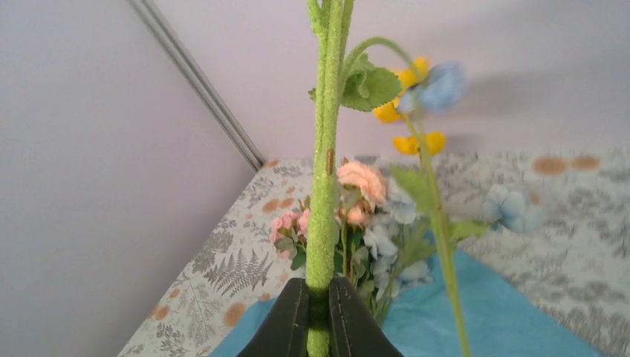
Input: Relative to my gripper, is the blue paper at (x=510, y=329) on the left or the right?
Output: With the gripper as reference, the blue paper at (x=510, y=329) sits to the right.
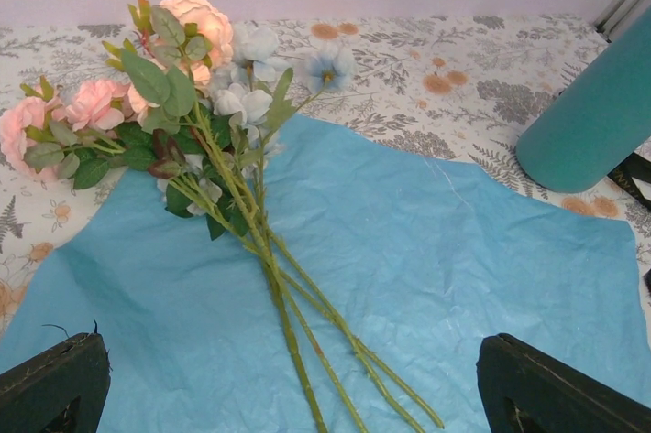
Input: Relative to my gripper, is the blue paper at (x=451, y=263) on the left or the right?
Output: With the gripper as reference, the blue paper at (x=451, y=263) sits to the right.
